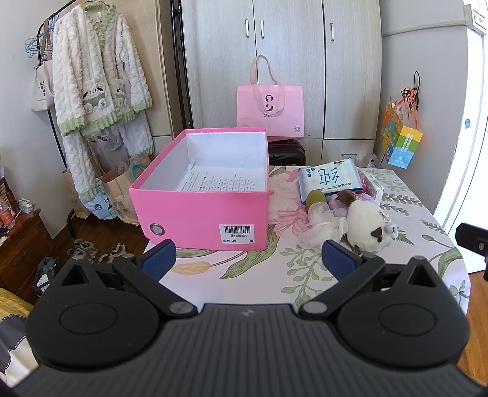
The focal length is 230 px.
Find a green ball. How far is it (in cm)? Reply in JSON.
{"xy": [315, 198], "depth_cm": 40.1}
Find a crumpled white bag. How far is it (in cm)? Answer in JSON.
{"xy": [320, 229], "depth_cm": 33.1}
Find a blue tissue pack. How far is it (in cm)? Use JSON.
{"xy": [329, 179], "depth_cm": 43.2}
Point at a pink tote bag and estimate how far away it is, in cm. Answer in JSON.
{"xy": [271, 110], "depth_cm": 100.4}
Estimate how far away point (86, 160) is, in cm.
85.1
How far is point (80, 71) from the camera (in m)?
0.672
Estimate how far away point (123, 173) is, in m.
1.130
